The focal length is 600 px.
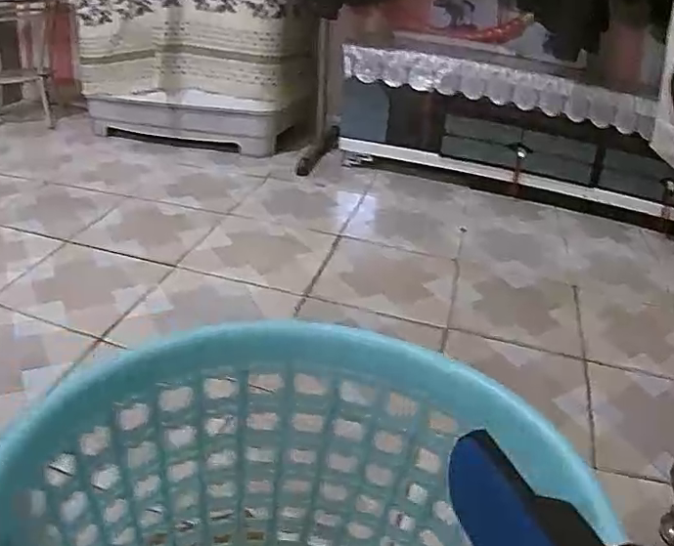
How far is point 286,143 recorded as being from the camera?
6.837 ft

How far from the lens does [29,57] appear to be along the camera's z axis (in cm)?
227.7

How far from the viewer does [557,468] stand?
9.34 inches

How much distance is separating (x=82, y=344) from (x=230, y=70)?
1.119m

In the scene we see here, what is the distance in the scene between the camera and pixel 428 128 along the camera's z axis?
1.862 metres

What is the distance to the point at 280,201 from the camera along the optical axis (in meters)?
1.665

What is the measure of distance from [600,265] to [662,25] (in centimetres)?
93.7

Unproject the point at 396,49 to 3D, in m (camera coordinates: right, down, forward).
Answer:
(0.206, -0.686, 1.781)

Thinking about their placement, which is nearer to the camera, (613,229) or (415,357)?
(415,357)

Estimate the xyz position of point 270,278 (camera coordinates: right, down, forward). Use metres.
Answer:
(-0.144, 0.013, 1.307)

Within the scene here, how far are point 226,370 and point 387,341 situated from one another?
80 mm

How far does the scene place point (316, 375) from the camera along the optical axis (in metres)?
0.299

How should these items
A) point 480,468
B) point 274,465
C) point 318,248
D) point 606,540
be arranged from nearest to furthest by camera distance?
point 480,468, point 606,540, point 274,465, point 318,248

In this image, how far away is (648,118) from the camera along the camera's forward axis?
1.632 meters

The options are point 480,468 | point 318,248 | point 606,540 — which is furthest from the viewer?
point 318,248

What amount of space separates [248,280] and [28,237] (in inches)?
22.96

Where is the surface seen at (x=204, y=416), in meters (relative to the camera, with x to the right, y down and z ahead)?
(-0.065, 0.073, 0.294)

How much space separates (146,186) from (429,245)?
827 mm

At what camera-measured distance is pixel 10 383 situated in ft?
2.987

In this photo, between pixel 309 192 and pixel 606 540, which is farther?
pixel 309 192

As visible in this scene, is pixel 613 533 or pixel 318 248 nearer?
pixel 613 533

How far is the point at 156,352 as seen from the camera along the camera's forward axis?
267mm

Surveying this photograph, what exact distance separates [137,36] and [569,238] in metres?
1.498
